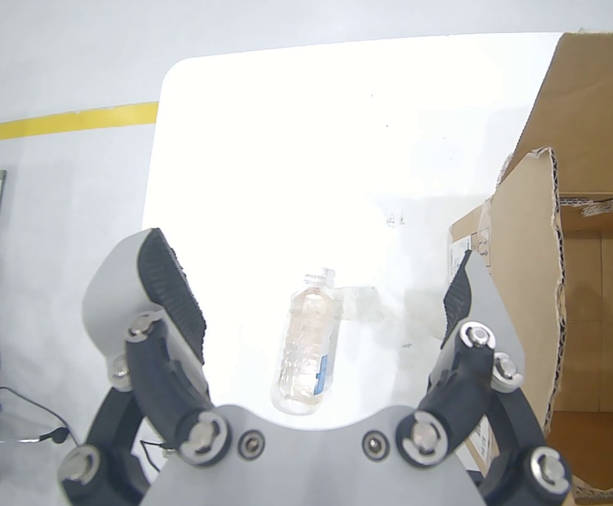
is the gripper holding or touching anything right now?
no, its fingers are open and it isn't holding anything.
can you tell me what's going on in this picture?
an open two-fingered gripper is over a white table with a clear bottle lying on it and an open cardboard box off to the right.
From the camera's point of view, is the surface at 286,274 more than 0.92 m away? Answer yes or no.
No
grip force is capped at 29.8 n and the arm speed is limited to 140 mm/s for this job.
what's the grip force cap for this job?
29.8 n
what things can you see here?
a clear plastic bottle, a white table, an open cardboard box, some black cables, a yellow floor line and the gripper's fingers.
